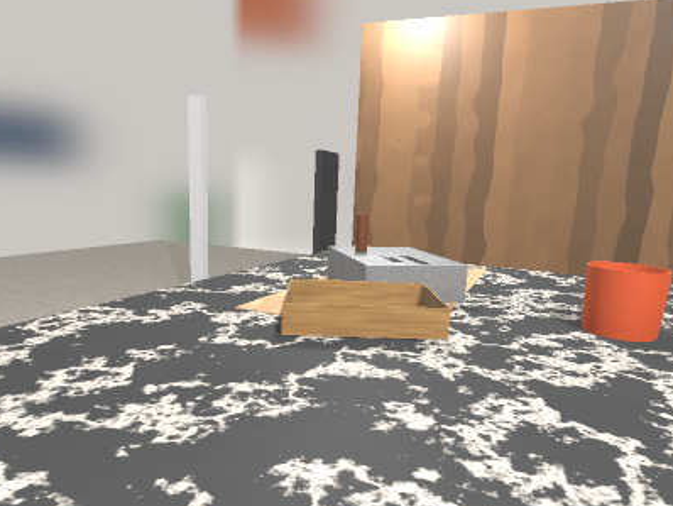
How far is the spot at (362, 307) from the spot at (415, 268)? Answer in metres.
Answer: 0.162
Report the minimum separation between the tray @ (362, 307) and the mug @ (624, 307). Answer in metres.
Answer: 0.155
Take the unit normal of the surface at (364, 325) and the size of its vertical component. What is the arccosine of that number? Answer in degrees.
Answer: 90
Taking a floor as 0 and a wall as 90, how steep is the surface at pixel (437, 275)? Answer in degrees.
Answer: 87
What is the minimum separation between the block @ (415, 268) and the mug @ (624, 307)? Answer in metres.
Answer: 0.133
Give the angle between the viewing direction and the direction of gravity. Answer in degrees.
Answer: 83
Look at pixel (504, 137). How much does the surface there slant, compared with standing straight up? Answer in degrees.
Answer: 0
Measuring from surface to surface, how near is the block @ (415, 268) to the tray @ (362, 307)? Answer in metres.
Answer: 0.009
